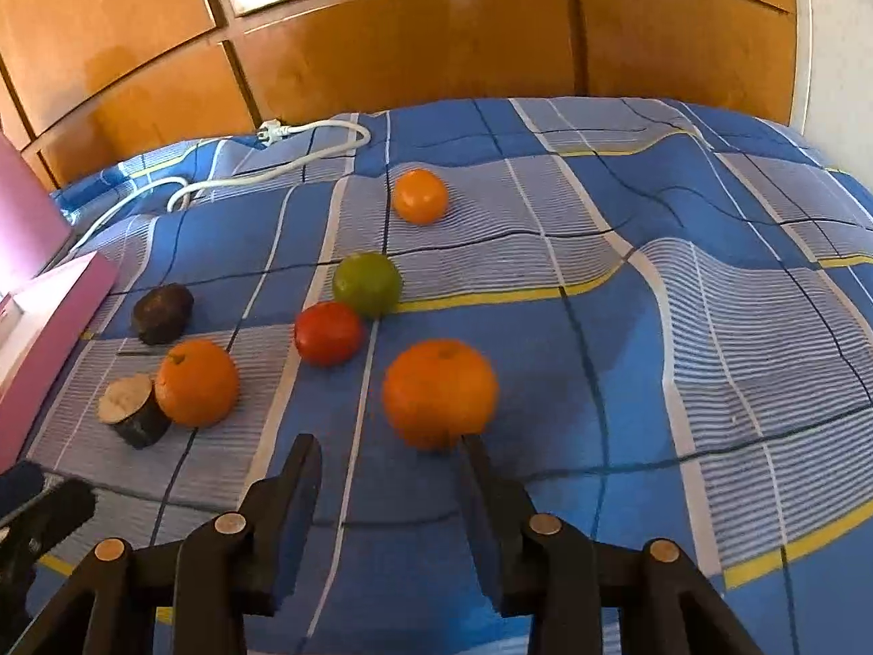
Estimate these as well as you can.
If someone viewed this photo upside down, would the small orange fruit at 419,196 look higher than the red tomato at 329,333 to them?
no

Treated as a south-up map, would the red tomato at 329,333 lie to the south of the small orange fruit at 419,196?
no

